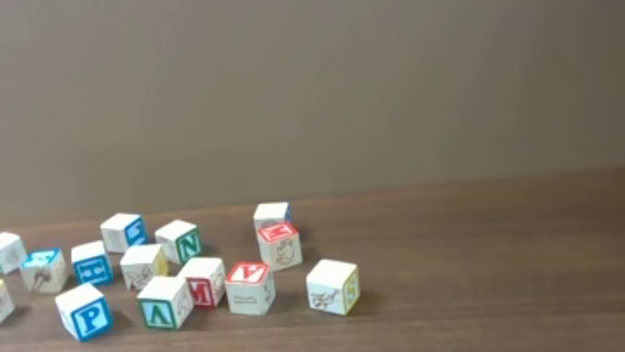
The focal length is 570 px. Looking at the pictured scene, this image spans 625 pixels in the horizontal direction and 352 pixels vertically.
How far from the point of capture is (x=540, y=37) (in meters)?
0.565

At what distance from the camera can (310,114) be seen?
59.9cm

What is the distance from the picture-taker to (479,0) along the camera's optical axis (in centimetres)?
55.2

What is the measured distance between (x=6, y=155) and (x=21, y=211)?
7.1cm

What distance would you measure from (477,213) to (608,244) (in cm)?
11.7

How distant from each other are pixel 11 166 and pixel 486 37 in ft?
1.741

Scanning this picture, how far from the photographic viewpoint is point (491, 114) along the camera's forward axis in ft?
1.957

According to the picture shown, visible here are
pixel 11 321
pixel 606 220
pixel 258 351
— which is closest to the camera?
pixel 258 351

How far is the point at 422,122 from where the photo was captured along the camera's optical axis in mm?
601

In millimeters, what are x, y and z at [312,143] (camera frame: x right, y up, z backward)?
(-1, 34, -612)

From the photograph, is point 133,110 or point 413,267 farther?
point 133,110

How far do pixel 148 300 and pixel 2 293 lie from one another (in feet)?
0.494

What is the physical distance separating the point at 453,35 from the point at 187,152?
0.986 ft

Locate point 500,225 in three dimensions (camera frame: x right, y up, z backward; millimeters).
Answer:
(172, -46, -524)

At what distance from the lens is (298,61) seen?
1.895 feet

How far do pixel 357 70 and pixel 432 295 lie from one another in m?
0.249

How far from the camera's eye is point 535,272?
448mm

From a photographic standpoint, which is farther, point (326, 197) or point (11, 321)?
point (326, 197)

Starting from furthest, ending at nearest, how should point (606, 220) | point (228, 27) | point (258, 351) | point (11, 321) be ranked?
point (228, 27)
point (606, 220)
point (11, 321)
point (258, 351)

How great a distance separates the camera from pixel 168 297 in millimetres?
423

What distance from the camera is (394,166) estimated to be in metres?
0.621

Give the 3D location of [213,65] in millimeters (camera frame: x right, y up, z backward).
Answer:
(-102, 112, -580)

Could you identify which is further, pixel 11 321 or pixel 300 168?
pixel 300 168
